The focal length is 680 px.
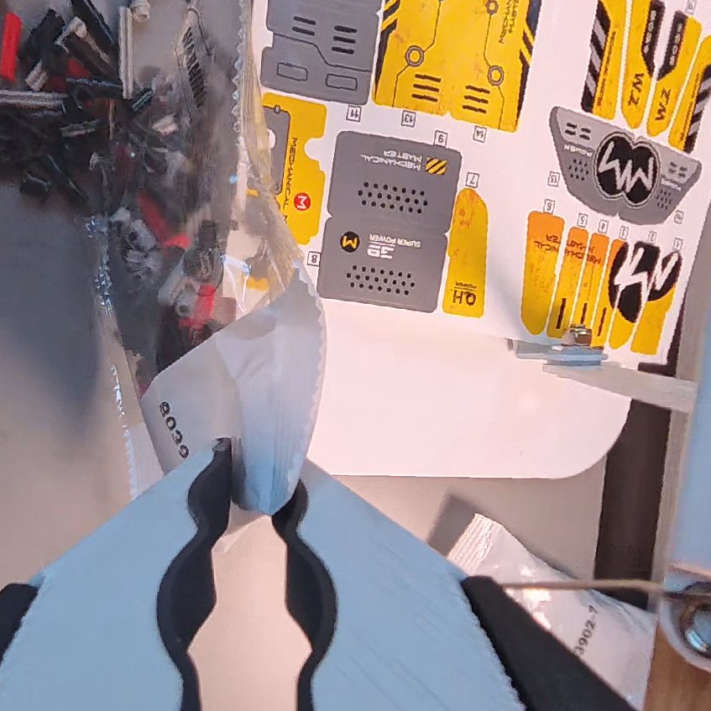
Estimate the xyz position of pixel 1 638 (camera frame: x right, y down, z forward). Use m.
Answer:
(-0.044, 0.035, 0.074)

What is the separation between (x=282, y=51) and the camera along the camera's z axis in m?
0.235

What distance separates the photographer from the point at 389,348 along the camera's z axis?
255 mm

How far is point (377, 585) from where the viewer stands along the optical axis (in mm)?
92

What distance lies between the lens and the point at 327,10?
239 millimetres

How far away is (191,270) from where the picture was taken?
161 mm

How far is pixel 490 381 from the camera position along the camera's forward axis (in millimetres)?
273

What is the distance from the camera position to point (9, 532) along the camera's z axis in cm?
20.4

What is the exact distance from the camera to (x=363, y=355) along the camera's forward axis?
0.251 m

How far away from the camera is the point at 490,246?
0.841 ft
